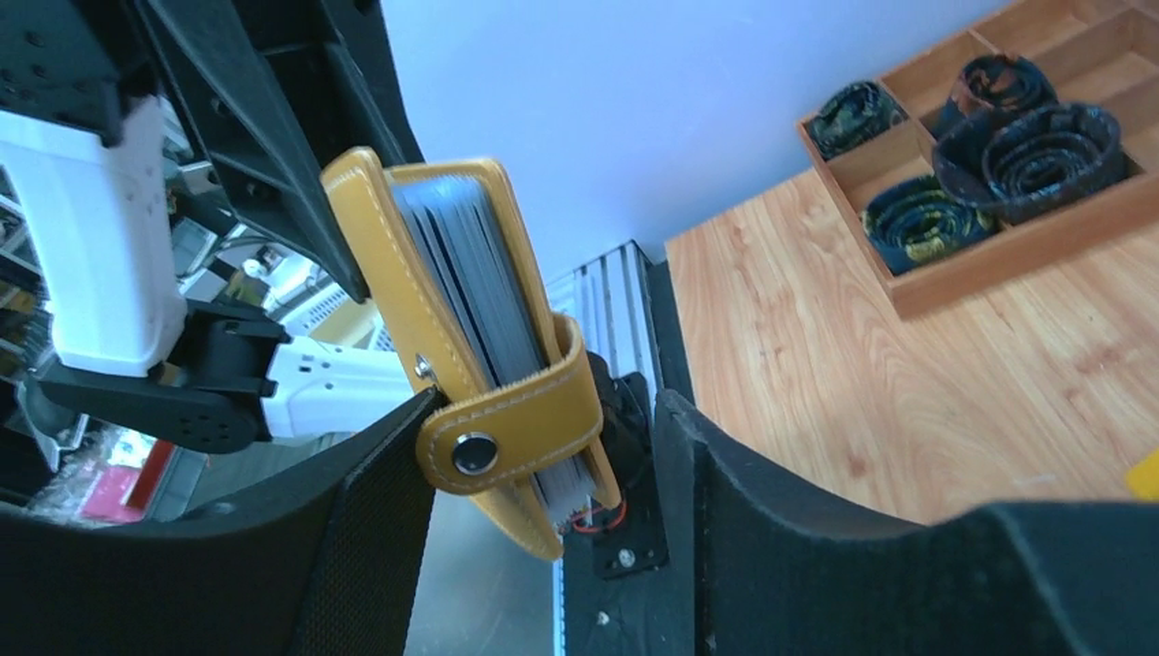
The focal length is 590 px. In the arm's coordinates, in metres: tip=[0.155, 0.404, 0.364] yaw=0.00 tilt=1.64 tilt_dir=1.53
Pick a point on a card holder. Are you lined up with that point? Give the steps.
Card holder: at (537, 416)
Spot straight below the gripper: (550, 401)
Error right in the image ≈ 0.007 m (as if seen from straight overhead; perspective puts the point's pixel left of the landing spot)
Error up in the image ≈ -0.017 m
Image right, in the arm's axes = (cos(yaw), sin(yaw)) = (cos(0.00), sin(0.00)) = (1.000, 0.000)
Image up, in the arm's axes = (-sin(yaw), cos(yaw)) = (0.000, 1.000)
Move = error right * image right + error up * image up = 0.007 * (1.000, 0.000) + (-0.017) * (0.000, 1.000) = (0.007, -0.017) m
Goal = tip + move = (0.155, 0.404) + (0.007, -0.017) = (0.162, 0.387) m
Length of the move = sqrt(0.007^2 + (-0.017)^2) = 0.018 m
Lined up (within 0.02 m)? 0.018 < 0.02, so yes
